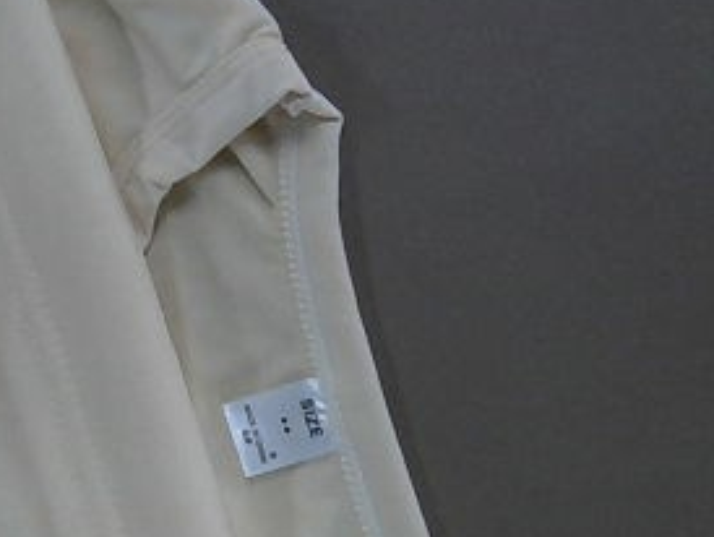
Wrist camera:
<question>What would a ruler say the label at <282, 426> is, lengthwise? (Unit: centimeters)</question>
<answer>2.8</answer>
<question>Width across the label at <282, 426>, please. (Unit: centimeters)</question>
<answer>2.0</answer>
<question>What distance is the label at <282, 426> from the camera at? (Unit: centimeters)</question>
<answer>31.2</answer>
